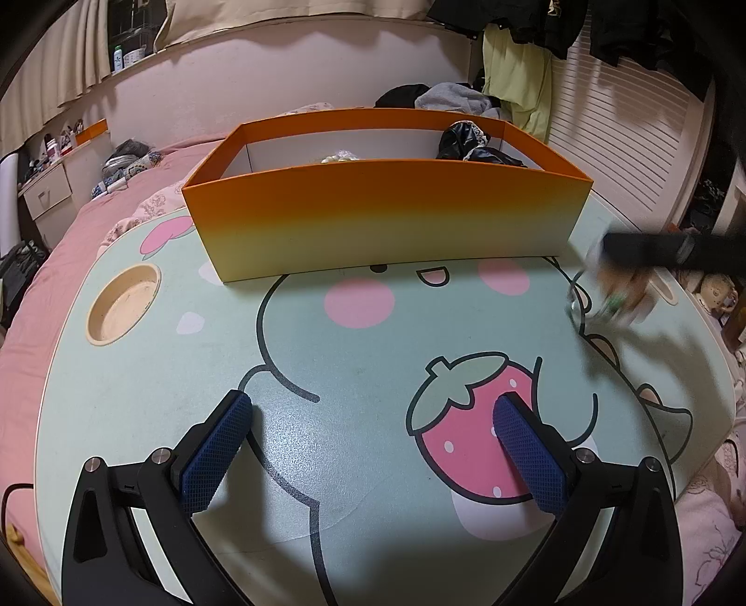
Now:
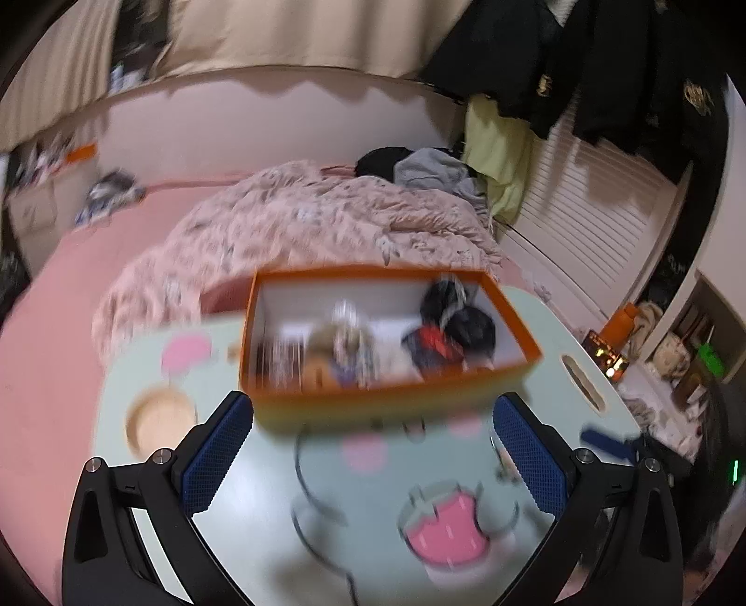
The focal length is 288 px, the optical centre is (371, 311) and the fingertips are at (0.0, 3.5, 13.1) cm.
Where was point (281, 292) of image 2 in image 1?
[267, 144]
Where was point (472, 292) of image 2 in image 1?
[497, 144]
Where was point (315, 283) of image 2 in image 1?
[307, 134]
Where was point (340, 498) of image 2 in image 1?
[318, 368]
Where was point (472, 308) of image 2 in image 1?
[496, 150]
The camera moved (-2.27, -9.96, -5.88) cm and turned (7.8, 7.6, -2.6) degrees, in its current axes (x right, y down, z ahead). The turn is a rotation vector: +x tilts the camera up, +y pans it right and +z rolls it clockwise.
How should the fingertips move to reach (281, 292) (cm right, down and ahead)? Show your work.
Match in image 1: (267, 144)
Lens distortion: too large to triangulate
Estimated depth ~ 27.7 cm
Right of the camera ~ -9.0 cm
Down from the camera ~ -1.9 cm
From the fingertips = (right, down, depth) - fingertips = (-9.0, -1.9, 27.7) - (0.0, 3.5, 13.1) = (-9.0, -5.4, 14.6) cm
Between the fingers? no
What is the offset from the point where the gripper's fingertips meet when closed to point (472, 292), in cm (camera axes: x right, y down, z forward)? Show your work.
Match in image 1: (497, 144)
Lens distortion: too large to triangulate
Estimated depth ~ 32.8 cm
Right of the camera ~ 12.1 cm
Down from the camera ~ -2.3 cm
From the fingertips = (right, down, depth) - fingertips = (12.1, -2.3, 32.8) - (0.0, 3.5, 13.1) = (12.1, -5.8, 19.7) cm
Between the fingers? no
